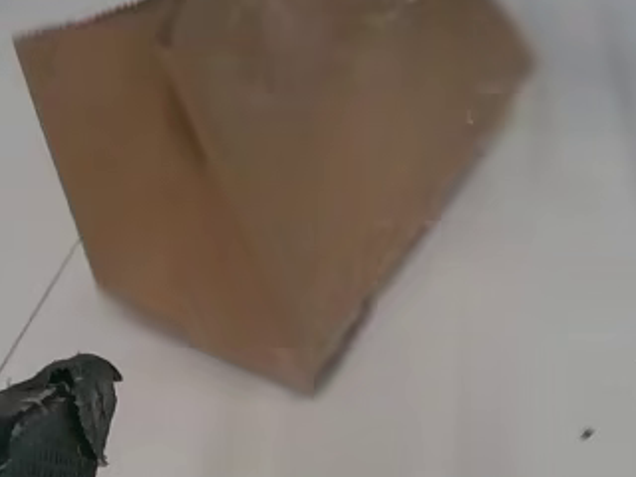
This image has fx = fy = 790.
What depth would a depth sensor at the camera report for the point at (247, 402)? About 290 millimeters.
Depth to the point at (567, 74), please. About 426 millimeters.
Hey, which is nearer the camera, the point at (635, 205) or the point at (271, 134)? The point at (271, 134).
please estimate depth for the point at (279, 197) About 268 millimeters.
